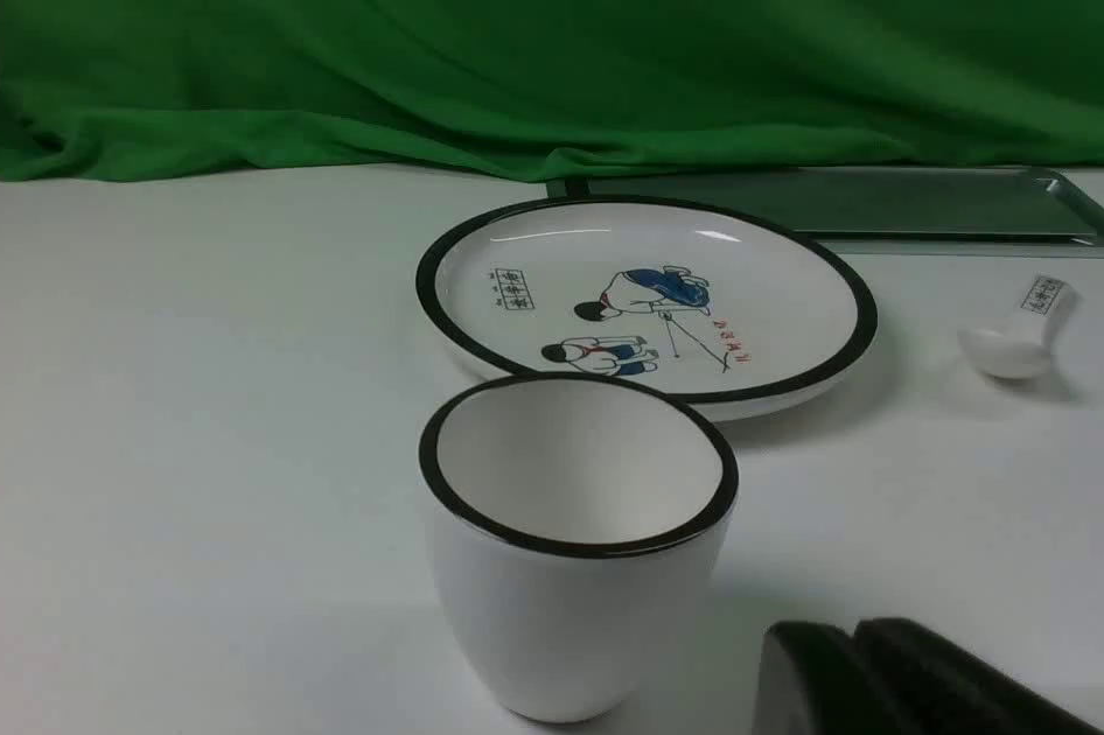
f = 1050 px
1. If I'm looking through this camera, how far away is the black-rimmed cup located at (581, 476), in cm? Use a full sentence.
Along the camera's viewing axis, the black-rimmed cup located at (581, 476) is 29.5 cm out.
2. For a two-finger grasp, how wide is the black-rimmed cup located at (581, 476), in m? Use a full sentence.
A grasp on the black-rimmed cup located at (581, 476) requires a jaw opening of about 0.070 m.
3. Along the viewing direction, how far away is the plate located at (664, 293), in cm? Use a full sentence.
Seen from the camera, the plate located at (664, 293) lies at a depth of 48.3 cm.
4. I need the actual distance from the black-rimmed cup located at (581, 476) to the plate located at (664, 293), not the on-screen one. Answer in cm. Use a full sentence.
The distance from the black-rimmed cup located at (581, 476) to the plate located at (664, 293) is 21.2 cm.
